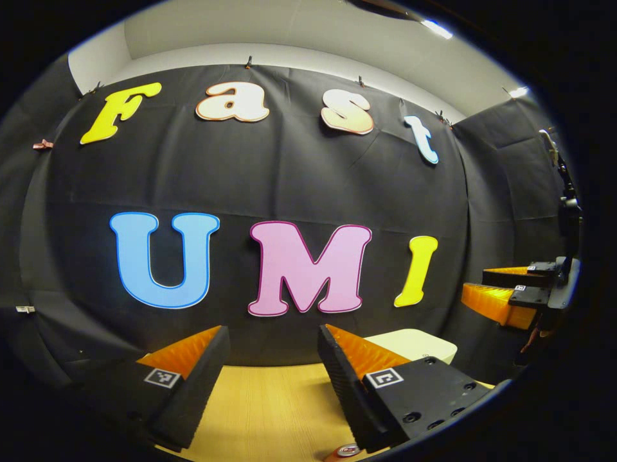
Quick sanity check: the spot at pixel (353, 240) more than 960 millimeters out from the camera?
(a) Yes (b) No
(b) No
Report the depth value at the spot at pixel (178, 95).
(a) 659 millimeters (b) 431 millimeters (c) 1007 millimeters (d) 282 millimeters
(b) 431 millimeters
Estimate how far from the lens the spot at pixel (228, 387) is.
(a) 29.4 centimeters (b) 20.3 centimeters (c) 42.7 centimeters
(c) 42.7 centimeters
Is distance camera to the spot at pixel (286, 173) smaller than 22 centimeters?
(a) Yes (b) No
(b) No
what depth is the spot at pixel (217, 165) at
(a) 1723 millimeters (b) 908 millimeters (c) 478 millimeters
(c) 478 millimeters
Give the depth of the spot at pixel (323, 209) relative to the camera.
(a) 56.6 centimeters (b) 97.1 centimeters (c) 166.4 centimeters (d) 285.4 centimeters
(a) 56.6 centimeters
